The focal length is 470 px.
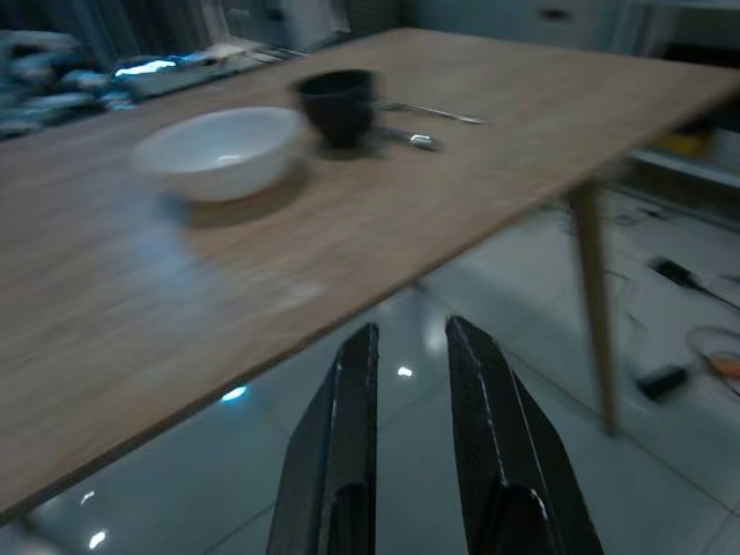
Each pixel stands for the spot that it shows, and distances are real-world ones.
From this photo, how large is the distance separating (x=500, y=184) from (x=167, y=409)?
0.311 m

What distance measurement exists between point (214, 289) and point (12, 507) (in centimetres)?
16.0

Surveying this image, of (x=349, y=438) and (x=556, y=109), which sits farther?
(x=556, y=109)

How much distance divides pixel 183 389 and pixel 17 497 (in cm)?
8.3

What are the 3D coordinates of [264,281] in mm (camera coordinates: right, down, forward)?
(-78, 5, 332)

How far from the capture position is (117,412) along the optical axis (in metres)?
0.250

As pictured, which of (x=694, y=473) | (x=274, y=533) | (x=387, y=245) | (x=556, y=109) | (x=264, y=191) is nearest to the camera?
(x=274, y=533)

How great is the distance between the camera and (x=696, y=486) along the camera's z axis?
0.948 metres

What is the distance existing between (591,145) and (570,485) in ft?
1.497

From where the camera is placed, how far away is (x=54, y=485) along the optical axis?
0.221 m

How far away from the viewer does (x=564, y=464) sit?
0.226ft

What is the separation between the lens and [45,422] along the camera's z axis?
0.250 metres

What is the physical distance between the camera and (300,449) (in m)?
0.074

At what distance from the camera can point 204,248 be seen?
0.378 meters

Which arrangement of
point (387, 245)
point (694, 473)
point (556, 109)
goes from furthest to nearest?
point (694, 473) → point (556, 109) → point (387, 245)

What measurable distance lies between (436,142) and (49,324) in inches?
14.99

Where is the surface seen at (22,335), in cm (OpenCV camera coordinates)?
(-23.5, 4.1, 31.1)

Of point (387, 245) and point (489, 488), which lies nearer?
point (489, 488)

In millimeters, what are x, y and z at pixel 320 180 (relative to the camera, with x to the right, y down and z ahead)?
(-52, -90, 453)

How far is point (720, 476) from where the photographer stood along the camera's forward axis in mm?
962

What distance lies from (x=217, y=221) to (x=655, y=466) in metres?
1.041

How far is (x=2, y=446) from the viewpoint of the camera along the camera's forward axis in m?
0.240

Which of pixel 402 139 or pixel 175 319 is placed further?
pixel 402 139
